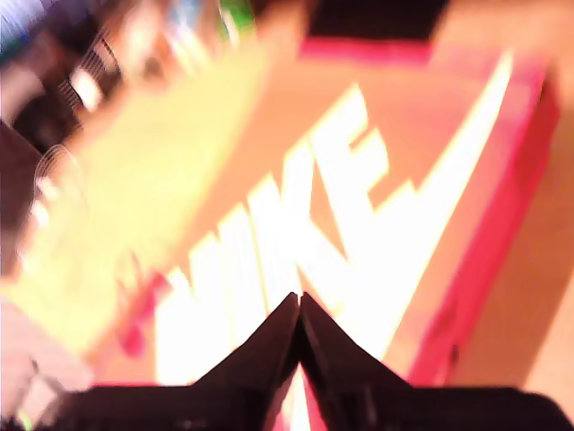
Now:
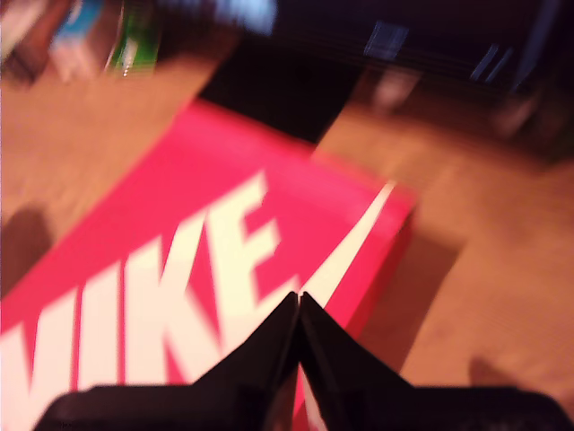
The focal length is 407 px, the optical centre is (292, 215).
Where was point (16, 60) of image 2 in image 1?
[151, 72]
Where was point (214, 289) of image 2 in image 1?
[332, 212]
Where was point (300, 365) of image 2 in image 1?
on the gripper
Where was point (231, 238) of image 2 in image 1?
[340, 161]
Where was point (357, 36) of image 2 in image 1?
out of view
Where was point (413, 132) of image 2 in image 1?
out of view
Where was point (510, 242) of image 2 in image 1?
out of view
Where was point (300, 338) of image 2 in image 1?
on the gripper
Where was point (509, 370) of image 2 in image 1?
out of view
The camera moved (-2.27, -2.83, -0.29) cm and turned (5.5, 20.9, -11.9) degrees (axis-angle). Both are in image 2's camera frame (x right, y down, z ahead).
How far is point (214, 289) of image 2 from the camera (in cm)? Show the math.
Same point in image 1: (332, 212)
Lens distortion: small
With the camera's turn undone = (332, 212) rotated by (-5.5, -20.9, 11.9) degrees = (177, 245)
Disparity in y = 245 - 289 = -44 px
Pixels from centre = 245 - 215 = 30 px
Depth = (focal length · move down - pixels from centre · move ahead) / disparity = (407 · (-2.83) - 30 · (-0.29)) / (-44) = (-1151.81 - (-8.7)) / (-44) = -1143.11 / (-44) = 26.0 cm
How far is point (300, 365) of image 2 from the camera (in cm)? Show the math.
Same point in image 1: it moves with the camera, so can't triangulate
Depth by eye ≈ 11.9 cm
